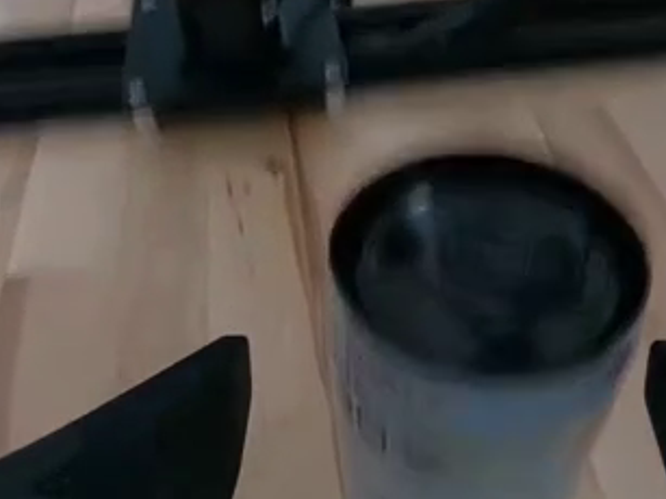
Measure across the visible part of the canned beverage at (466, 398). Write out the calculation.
Real span ~ 4.8 cm
Opposite edges: (337, 398), (612, 398)
Span in pixels = 612 - 337 = 275 px
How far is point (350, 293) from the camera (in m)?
0.114
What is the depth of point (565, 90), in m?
0.425
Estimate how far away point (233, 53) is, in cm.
39.1
